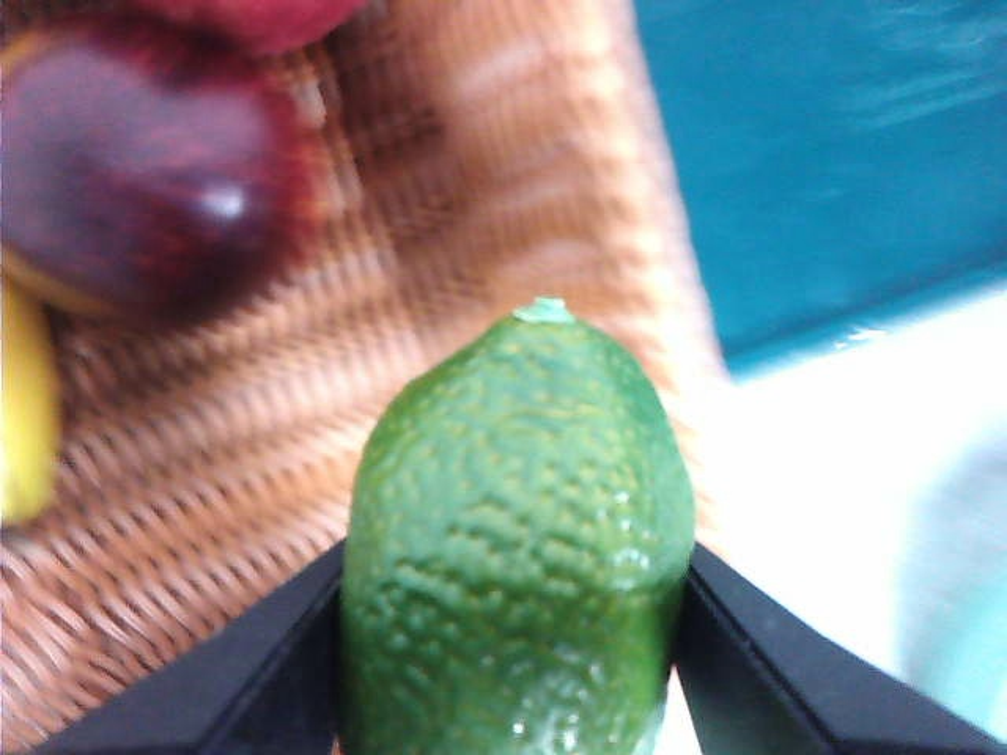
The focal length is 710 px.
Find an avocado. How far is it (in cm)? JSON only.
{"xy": [520, 535], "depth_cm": 8.1}
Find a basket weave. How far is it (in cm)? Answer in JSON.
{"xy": [472, 205], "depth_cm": 18.9}
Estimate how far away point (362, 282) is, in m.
0.200
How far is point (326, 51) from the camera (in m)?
0.187
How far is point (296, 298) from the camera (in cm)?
19.6
